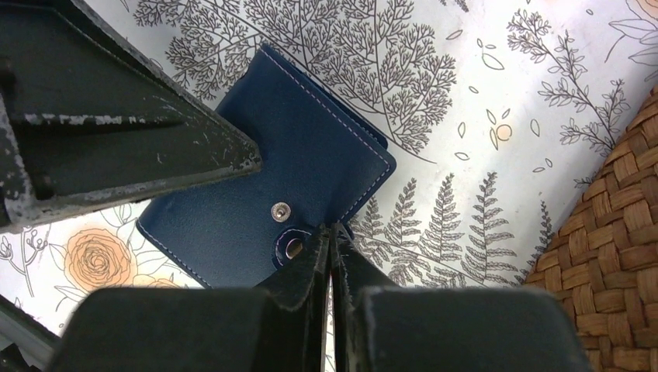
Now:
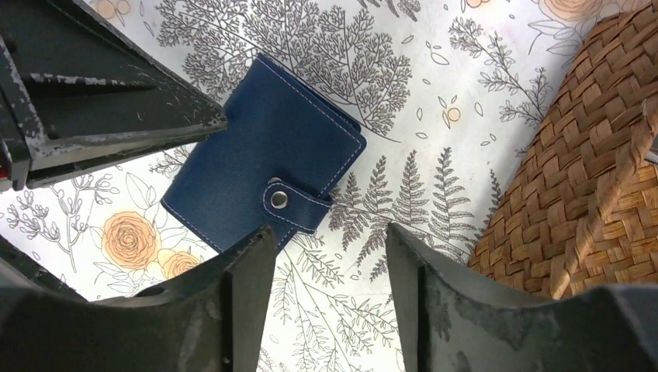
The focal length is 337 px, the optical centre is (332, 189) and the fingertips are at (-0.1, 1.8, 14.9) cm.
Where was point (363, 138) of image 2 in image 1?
[392, 158]
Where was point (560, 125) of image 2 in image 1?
[648, 160]
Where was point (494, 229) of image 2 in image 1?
[545, 276]
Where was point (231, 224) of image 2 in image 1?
[224, 256]
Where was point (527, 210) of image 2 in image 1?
[599, 266]
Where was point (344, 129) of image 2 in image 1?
[370, 147]
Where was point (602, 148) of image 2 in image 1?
out of view
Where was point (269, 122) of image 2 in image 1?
[275, 133]
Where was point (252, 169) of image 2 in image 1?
[253, 190]
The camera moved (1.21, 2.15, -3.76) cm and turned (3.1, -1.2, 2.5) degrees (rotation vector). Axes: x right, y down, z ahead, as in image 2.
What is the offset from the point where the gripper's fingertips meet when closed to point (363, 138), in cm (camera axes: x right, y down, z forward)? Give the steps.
In image 1: (392, 158)
Lens distortion: small
Without the rotation = (392, 158) rotated by (-3.1, 1.2, -2.5) degrees = (398, 173)
Shift in x = 398 - 363 = 35 px
Pixels from centre = 398 - 332 = 66 px
Depth = (focal length · move right - pixels from centre · move ahead) / shift = (337 · 1.21 - 66 · (-3.76)) / 35 = (407.77 - (-248.16)) / 35 = 655.93 / 35 = 18.7 cm
Right of the camera = (x - centre x) · depth / focal length = (363 - 332) · 18.7 / 337 = 1.7 cm
Down from the camera = (y - centre y) · depth / focal length = (138 - 189) · 18.7 / 337 = -2.8 cm
Offset = (right, down, depth) - fingertips = (1.7, -2.8, 18.7) - (-0.1, 1.8, 14.9) = (1.8, -4.6, 3.8) cm
Would the fingertips close on that exact spot? no
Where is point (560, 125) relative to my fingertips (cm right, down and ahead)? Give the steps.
In image 1: (648, 160)
Lens distortion: small
Without the rotation = (648, 160) rotated by (-3.1, 1.2, -2.5) degrees = (659, 164)
Shift in x = 659 - 560 = 99 px
Pixels from centre = 659 - 332 = 327 px
Depth = (focal length · move right - pixels from centre · move ahead) / shift = (337 · 1.21 - 327 · (-3.76)) / 99 = (407.77 - (-1229.52)) / 99 = 1637.29 / 99 = 16.5 cm
Right of the camera ≈ 11.3 cm
Down from the camera ≈ -3.2 cm
Offset = (right, down, depth) - fingertips = (11.3, -3.2, 16.5) - (-0.1, 1.8, 14.9) = (11.4, -5.0, 1.6) cm
Would the fingertips close on that exact spot? no
